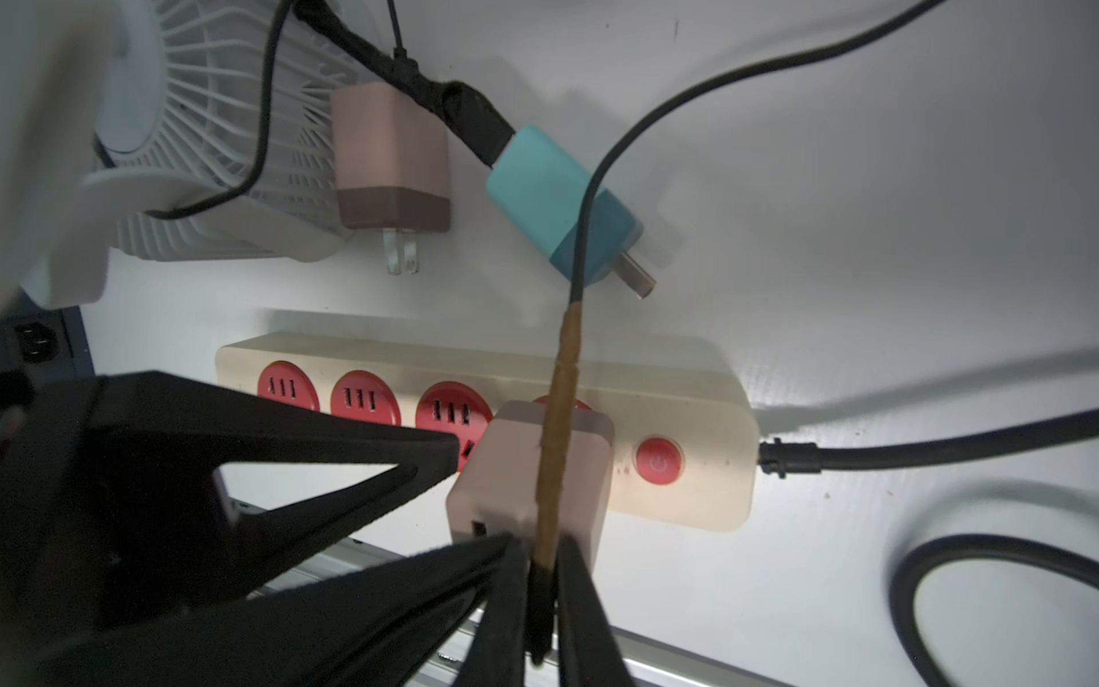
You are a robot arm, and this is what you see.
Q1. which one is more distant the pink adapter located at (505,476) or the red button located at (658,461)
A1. The red button sits farther back.

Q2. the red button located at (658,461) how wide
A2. Around 1.7 cm across.

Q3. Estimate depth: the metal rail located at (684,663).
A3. It's roughly 18.4 cm from the lens.

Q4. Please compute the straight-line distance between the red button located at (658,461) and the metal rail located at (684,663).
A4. About 11.8 cm apart.

